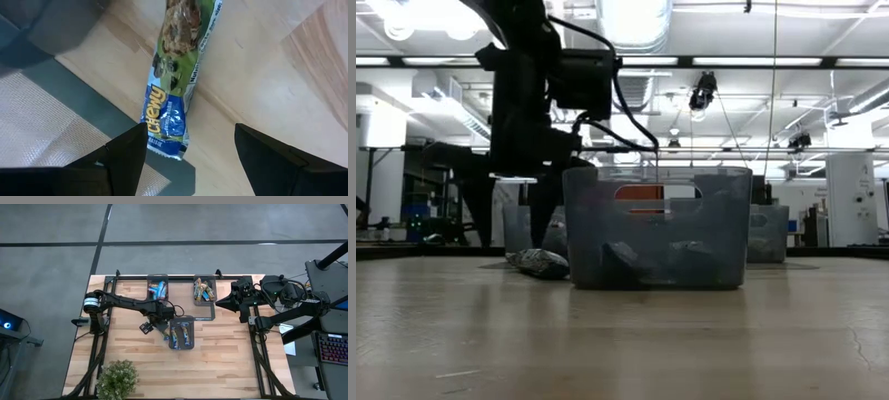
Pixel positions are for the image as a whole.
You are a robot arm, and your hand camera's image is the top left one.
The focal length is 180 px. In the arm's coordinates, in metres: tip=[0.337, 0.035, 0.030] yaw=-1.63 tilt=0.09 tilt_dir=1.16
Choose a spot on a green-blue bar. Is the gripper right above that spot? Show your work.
Green-blue bar: at (175, 81)
Where the gripper would land: (192, 115)
Gap right in the picture ~ -0.010 m
Gap up in the picture ~ 0.030 m
Picture right, in the arm's axes = (cos(yaw), sin(yaw)) = (cos(-1.63), sin(-1.63)) = (-0.059, -0.998)
Picture up, in the arm's axes = (-sin(yaw), cos(yaw)) = (0.998, -0.059)
Move = gap right * picture right + gap up * picture up = -0.010 * (-0.059, -0.998) + 0.030 * (0.998, -0.059) = (0.031, 0.008) m
New position = tip + move = (0.337, 0.035) + (0.031, 0.008) = (0.368, 0.043) m
Length of the move = sqrt(0.031**2 + 0.008**2) = 0.032 m
Lined up (within 0.02 m)? 0.032 >= 0.02, so no
